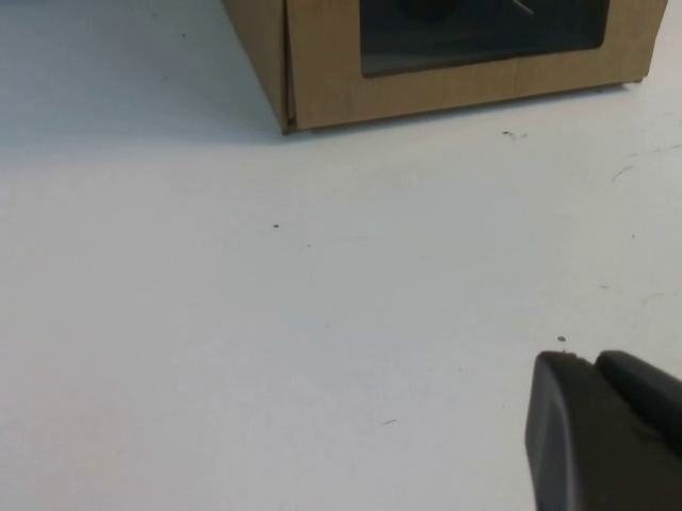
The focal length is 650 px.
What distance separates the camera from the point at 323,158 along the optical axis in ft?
1.37

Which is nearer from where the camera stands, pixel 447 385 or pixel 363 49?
pixel 447 385

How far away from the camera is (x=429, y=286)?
1.059 feet

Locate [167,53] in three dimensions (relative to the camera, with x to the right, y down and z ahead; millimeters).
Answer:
(-147, -174, 545)

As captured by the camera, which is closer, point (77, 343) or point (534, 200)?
point (77, 343)

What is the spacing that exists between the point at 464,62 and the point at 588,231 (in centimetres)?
15.7

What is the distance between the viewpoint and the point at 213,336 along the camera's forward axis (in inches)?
11.76

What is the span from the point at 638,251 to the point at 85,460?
280 millimetres

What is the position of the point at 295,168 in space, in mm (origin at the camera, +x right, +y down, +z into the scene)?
(-30, -59, 407)

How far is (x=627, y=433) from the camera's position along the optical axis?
8.9 cm

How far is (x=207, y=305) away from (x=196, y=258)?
0.121 feet

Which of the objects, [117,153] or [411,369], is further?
[117,153]

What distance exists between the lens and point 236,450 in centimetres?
25.3

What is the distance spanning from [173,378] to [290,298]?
6.8cm

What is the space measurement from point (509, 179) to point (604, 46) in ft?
0.49

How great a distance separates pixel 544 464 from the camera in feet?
0.35

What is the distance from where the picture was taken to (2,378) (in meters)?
0.28

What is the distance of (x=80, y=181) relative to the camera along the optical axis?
15.74 inches

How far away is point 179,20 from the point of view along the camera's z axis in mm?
602

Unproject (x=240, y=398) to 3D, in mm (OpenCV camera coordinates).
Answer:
(-43, 58, 272)

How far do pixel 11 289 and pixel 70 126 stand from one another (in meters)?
0.17
